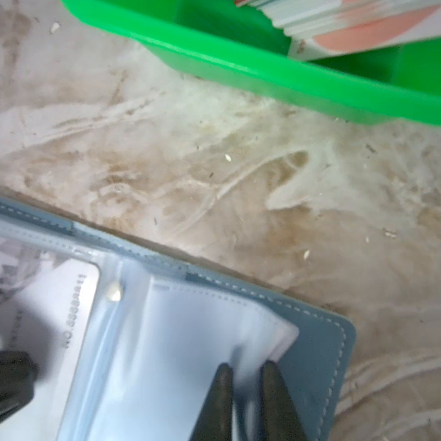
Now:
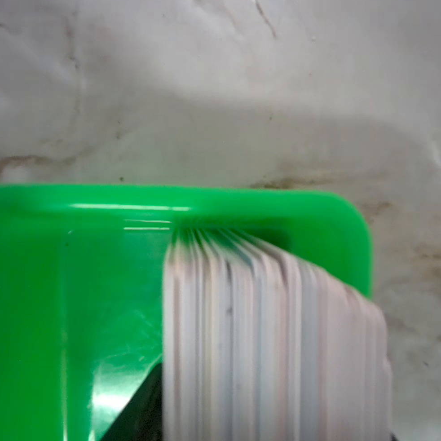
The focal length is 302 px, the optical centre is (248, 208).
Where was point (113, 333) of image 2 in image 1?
out of view
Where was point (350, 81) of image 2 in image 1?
out of view
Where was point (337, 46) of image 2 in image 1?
out of view
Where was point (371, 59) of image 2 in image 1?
out of view
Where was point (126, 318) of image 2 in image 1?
out of view
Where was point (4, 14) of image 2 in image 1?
out of view
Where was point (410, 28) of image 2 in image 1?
out of view
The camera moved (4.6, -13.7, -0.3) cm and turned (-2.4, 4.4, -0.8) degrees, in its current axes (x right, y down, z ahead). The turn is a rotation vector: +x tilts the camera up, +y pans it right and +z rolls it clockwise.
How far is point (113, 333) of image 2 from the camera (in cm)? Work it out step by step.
Same point in image 1: out of view, so can't triangulate
Estimated depth ≈ 9.8 cm
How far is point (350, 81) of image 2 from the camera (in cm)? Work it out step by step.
Same point in image 1: out of view, so can't triangulate
Estimated depth ≈ 10.2 cm
